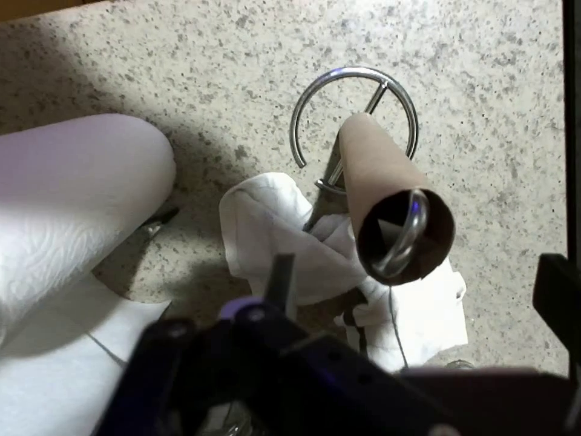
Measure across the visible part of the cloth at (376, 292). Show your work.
Physical span ~ 33.2 cm
Endpoints: (219, 211), (467, 340)
Span in the image = sqrt((467 - 219)**2 + (340 - 211)**2) = 280 px
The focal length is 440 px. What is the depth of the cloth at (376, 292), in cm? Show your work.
Distance from the camera = focal length * physical span / span in the image = 440 * 33.2 / 280 = 52.2 cm
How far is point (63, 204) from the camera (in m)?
0.281
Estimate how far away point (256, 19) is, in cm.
42.8
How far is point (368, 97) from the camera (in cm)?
45.3
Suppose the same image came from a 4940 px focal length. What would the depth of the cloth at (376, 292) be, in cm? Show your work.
Distance from the camera = focal length * physical span / span in the image = 4940 * 33.2 / 280 = 585.7 cm
